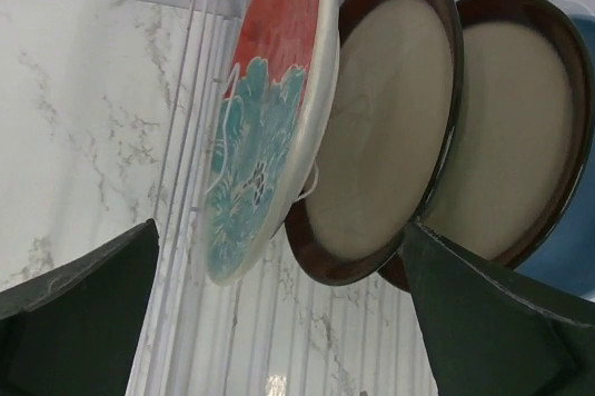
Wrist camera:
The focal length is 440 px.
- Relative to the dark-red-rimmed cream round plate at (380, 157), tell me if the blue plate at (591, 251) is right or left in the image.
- Right
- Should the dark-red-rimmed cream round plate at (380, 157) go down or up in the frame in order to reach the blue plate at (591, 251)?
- Down
